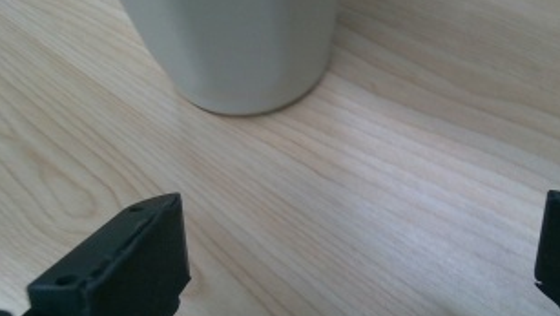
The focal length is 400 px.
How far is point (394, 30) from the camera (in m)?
0.181
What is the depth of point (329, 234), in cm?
13.1
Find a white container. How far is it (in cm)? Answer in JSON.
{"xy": [234, 17], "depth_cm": 11.6}
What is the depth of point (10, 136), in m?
0.154
